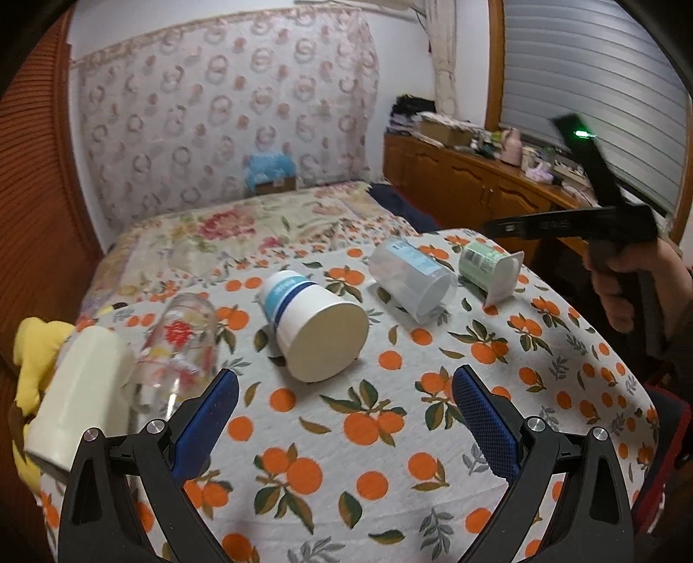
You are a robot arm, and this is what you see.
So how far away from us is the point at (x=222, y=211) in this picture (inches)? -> Around 45.5in.
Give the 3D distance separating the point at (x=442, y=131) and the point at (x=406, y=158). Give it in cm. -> Around 44.1cm.
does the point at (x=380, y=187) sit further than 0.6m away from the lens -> Yep.
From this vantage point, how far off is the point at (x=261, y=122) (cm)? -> Around 157.2cm.
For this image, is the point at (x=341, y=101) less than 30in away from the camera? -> Nope.
